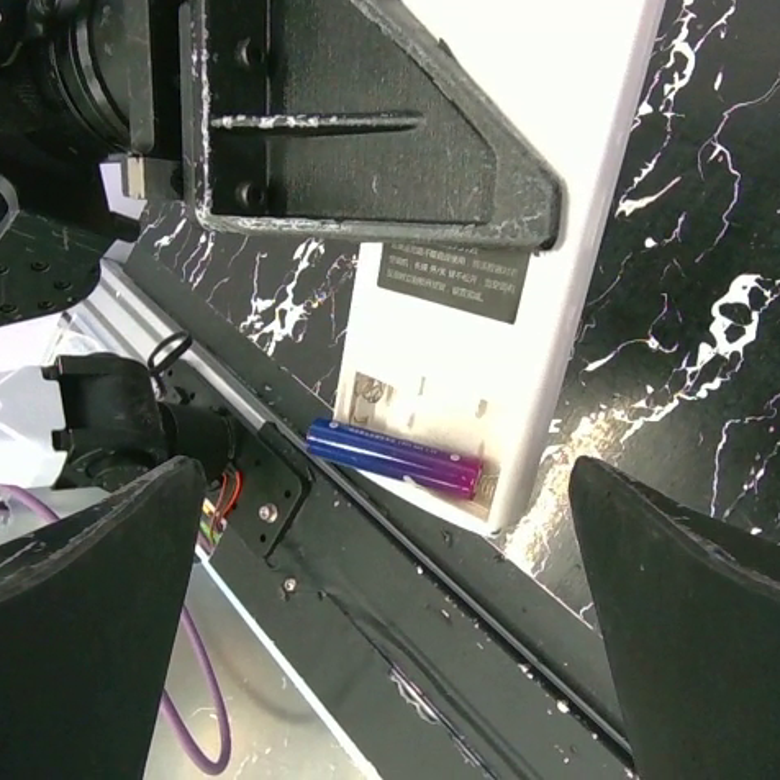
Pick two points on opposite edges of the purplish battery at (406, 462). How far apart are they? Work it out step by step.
Real size ~ 4.3 cm
Edges: (305, 437), (478, 480)
Size in the image = sqrt((478 - 305)**2 + (480 - 437)**2) = 178 px
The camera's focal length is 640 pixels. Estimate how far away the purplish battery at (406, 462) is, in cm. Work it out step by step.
Depth = focal length * real size / size in the image = 640 * 4.3 / 178 = 15.5 cm
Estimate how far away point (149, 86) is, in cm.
14.6
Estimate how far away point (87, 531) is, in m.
0.099
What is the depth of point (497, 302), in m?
0.132
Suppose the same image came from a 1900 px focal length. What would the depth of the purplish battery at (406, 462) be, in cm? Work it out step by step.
Depth = focal length * real size / size in the image = 1900 * 4.3 / 178 = 45.9 cm
